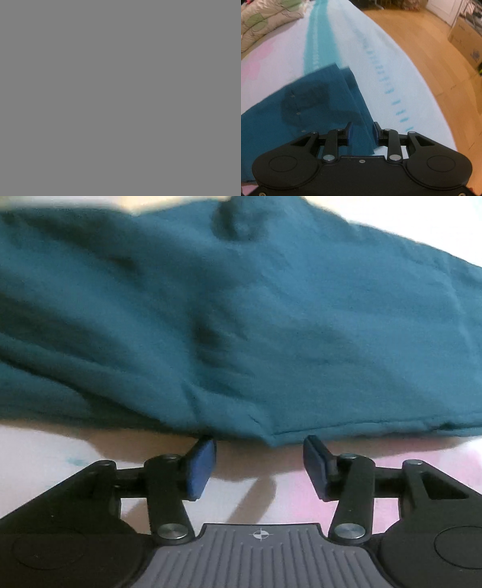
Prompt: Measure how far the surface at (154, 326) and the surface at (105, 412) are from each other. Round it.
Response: 2 inches.

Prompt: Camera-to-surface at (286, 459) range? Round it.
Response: 7 inches.

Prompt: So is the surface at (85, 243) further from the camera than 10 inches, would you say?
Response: No.

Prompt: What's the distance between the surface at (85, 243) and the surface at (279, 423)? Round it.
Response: 6 inches.

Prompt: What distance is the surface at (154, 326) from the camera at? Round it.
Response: 6 inches.

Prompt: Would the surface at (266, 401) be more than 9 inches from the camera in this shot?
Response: No.

